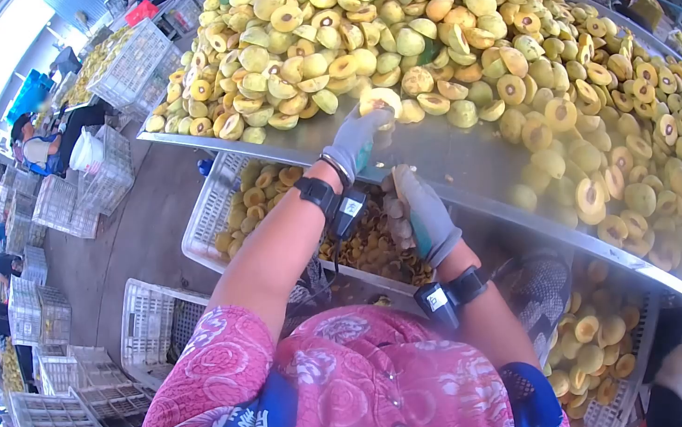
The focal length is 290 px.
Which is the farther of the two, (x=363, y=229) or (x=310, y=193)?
(x=363, y=229)

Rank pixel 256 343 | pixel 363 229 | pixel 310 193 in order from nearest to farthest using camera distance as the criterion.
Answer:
pixel 256 343
pixel 310 193
pixel 363 229

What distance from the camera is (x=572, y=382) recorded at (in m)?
0.398

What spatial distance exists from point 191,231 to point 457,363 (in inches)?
31.70

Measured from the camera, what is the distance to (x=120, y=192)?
4.452 ft

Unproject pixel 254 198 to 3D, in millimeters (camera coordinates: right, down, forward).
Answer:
(-274, -51, 884)

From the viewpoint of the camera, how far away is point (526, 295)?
32.1 centimetres

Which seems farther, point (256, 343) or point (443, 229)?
point (443, 229)

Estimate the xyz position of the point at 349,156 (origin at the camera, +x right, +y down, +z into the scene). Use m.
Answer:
(0.011, -0.083, 0.411)

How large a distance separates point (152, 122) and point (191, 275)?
25.24 inches

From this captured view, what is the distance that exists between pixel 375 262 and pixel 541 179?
0.435 m

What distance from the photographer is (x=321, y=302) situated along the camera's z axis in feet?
1.688

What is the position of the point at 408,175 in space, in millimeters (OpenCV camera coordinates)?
(86, -49, 359)

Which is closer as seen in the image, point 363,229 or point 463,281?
point 463,281

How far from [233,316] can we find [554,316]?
1.341 ft

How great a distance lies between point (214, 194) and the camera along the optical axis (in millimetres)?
847

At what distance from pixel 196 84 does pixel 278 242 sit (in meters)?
0.602

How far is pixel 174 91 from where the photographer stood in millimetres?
728

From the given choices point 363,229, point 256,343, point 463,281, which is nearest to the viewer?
point 256,343

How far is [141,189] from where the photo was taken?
1338 millimetres

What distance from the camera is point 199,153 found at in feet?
4.276

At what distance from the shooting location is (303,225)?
1.178ft

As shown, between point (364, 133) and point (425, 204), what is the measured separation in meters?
0.144
